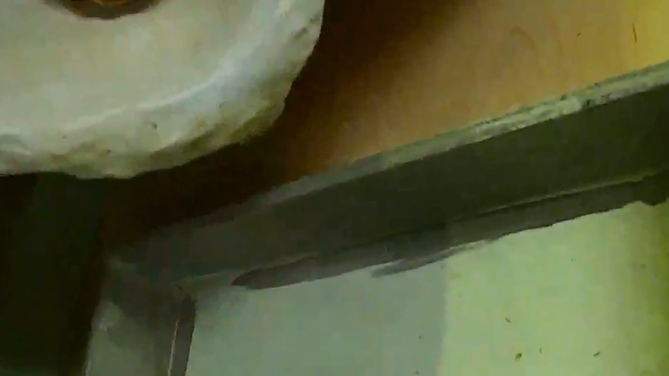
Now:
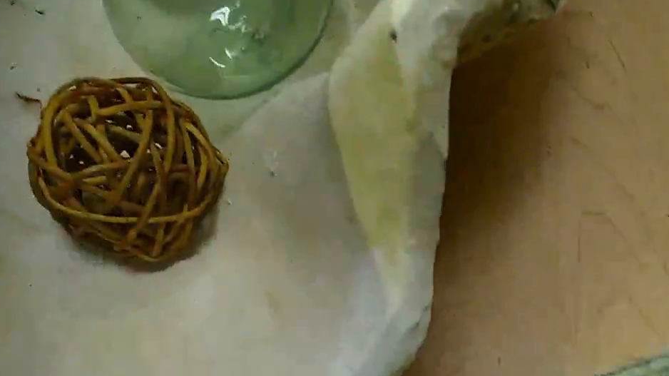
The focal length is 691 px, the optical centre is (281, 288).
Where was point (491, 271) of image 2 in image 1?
[413, 78]
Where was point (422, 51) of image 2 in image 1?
out of view
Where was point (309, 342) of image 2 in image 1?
[209, 53]
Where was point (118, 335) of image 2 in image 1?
[50, 59]
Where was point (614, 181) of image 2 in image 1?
[540, 3]
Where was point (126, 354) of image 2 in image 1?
[52, 71]
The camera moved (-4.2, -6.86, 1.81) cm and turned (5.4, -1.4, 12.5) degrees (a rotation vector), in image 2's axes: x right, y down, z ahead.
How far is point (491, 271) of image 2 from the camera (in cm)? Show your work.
In image 1: (413, 78)
Lens distortion: small
With the camera's turn undone = (413, 78) rotated by (-5.4, 1.4, -12.5) degrees = (386, 122)
Parallax in y = 122 - 271 = -149 px
Pixels from centre = 122 - 288 = -166 px
Depth = (focal length × move down - pixels from centre × move ahead) / parallax = (691 × (-6.86) - (-166) × 1.81) / (-149) = (-4740.26 - (-300.46)) / (-149) = -4439.8 / (-149) = 29.8 cm
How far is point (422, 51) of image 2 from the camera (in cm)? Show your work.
In image 1: out of view, so can't triangulate
Estimated depth ≈ 14.7 cm
